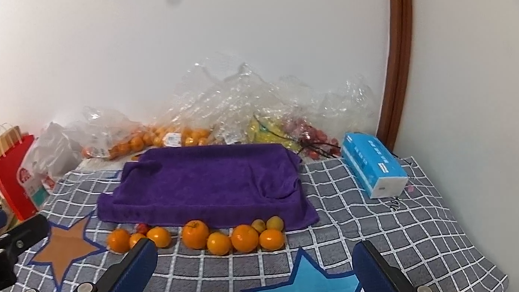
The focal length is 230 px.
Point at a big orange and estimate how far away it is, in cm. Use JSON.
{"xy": [245, 238], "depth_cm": 31.6}
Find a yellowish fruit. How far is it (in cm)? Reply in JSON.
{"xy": [274, 223], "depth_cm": 34.4}
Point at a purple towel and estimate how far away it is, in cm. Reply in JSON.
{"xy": [224, 186], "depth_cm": 44.9}
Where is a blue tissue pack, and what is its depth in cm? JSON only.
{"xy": [379, 174], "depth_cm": 37.6}
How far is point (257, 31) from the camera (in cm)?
52.1
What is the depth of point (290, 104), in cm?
49.9
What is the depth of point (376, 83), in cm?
60.7
